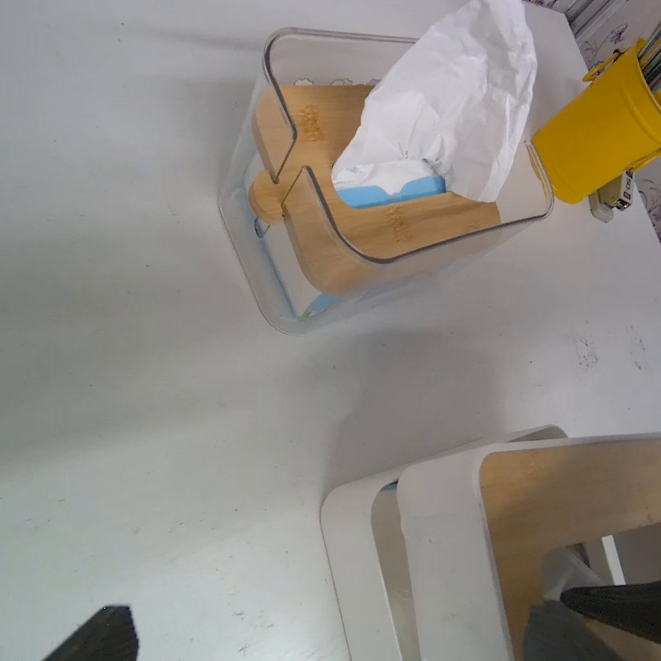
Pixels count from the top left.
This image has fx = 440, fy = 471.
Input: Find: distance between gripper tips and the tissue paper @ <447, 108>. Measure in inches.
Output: 10.7
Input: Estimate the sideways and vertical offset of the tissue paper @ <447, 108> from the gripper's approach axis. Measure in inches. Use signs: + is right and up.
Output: 2.7, 4.1
